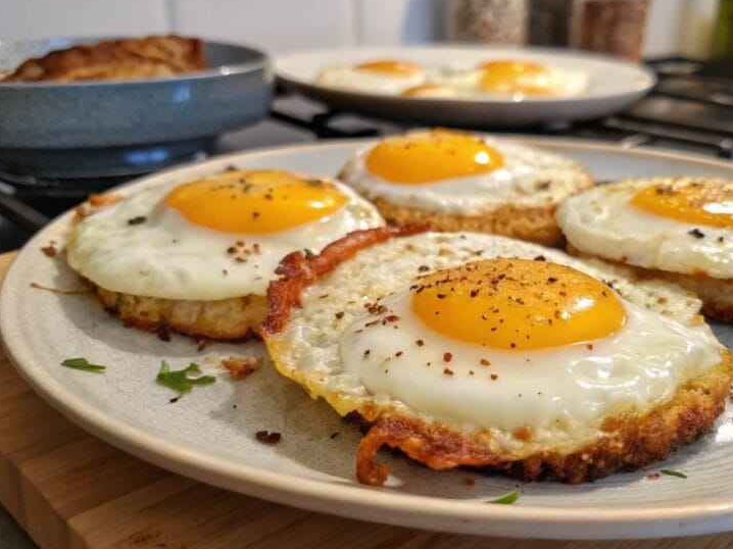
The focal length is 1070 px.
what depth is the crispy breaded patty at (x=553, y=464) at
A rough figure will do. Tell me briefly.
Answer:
Estimated at 20 cm.
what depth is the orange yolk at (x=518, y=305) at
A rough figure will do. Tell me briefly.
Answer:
About 23 cm.
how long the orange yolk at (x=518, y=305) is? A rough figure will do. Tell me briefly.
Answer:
It's about 5 cm long.
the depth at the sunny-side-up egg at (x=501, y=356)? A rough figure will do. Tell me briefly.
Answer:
The camera is 22 cm from the sunny-side-up egg at (x=501, y=356).
